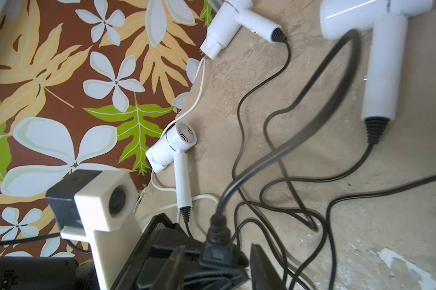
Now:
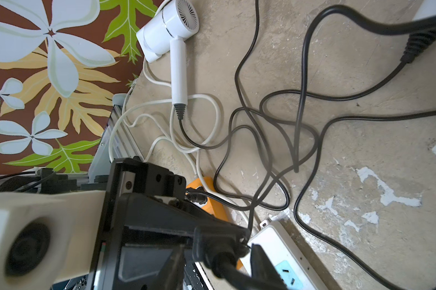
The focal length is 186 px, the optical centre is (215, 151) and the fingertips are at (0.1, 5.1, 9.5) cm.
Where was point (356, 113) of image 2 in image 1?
[351, 192]
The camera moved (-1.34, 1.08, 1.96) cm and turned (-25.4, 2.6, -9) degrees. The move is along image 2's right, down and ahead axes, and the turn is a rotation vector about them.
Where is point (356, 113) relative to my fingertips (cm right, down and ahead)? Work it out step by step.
In image 1: (351, 192)
Lens distortion: small
Corrected for the turn = (351, 192) rotated by (25.4, -2.6, 9) degrees = (335, 128)
Parallax in x = 335 - 356 = -21 px
Pixels from centre = 335 - 215 = 120 px
Depth = (focal length * move right - pixels from centre * move ahead) / parallax = (186 * (-1.34) - 120 * 1.96) / (-21) = (-249.24 - 235.2) / (-21) = -484.44 / (-21) = 23.1 cm
Right of the camera ~ 17.6 cm
Down from the camera ~ -4.5 cm
Offset = (right, down, depth) - fingertips = (17.6, -4.5, 23.1) - (0.1, 5.1, 9.5) = (17.5, -9.6, 13.6) cm
If I closed now, would that point be between the fingertips? no
